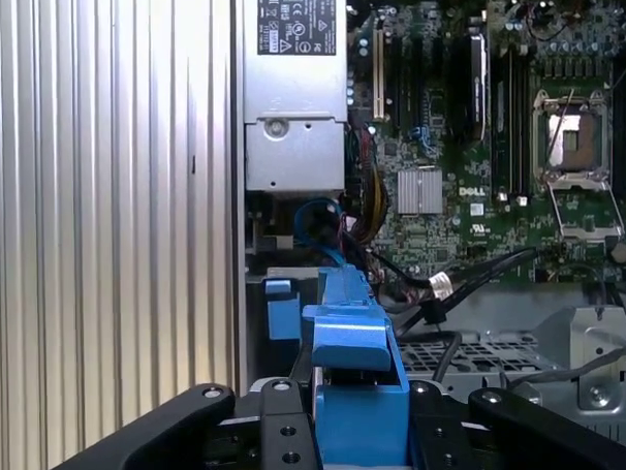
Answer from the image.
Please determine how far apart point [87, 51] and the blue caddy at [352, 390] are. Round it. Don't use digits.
forty-six centimetres

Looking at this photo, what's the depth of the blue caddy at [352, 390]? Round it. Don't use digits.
eleven centimetres

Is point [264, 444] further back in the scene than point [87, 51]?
no

